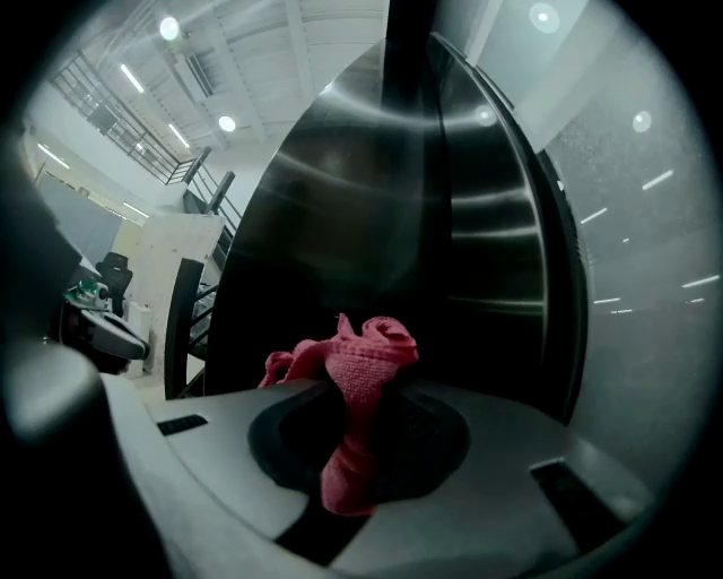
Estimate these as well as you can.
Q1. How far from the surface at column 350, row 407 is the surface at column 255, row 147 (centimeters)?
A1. Straight line: 664.1 centimeters.

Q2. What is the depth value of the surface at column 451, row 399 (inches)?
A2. About 2.5 inches from the camera.

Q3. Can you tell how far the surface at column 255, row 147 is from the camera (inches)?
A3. Maybe 153.0 inches.

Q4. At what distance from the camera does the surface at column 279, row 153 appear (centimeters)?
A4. About 16.1 centimeters.

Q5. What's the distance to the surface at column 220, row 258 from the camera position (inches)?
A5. 89.7 inches, roughly.

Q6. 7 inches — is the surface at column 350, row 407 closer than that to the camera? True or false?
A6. true

